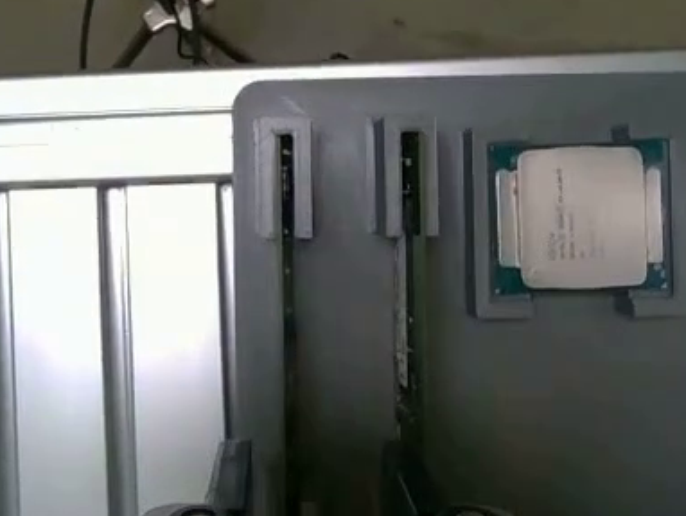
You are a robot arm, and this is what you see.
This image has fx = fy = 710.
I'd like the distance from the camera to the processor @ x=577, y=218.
roughly 21.8 centimetres
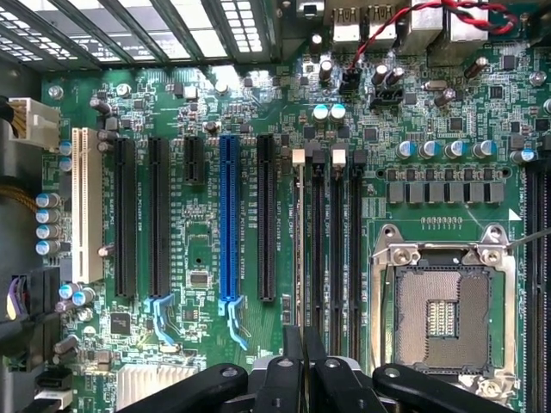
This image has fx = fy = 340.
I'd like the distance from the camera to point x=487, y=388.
roughly 17.9 centimetres
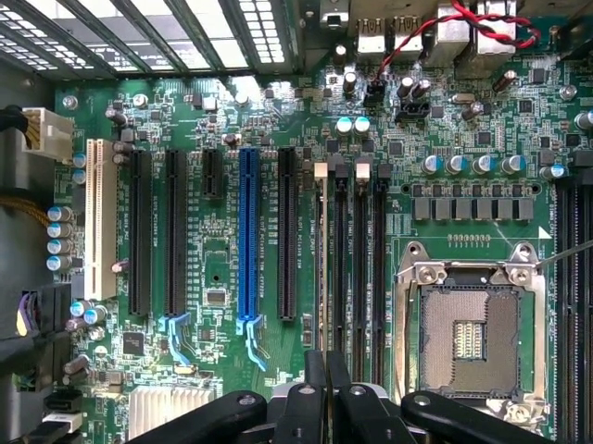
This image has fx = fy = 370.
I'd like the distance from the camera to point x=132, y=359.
roughly 20.4 centimetres
